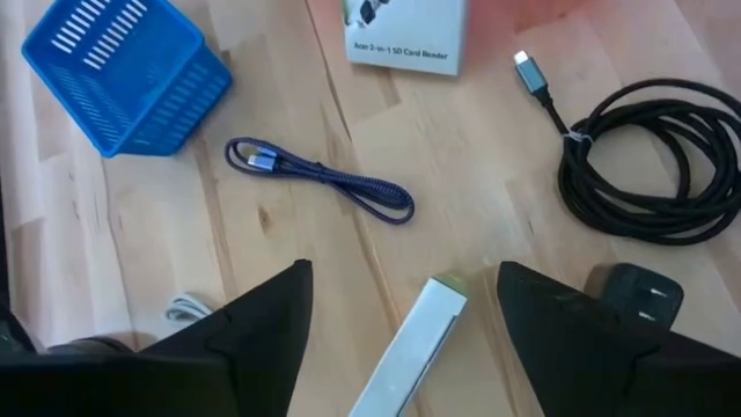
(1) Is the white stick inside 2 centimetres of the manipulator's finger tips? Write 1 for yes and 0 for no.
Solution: 0
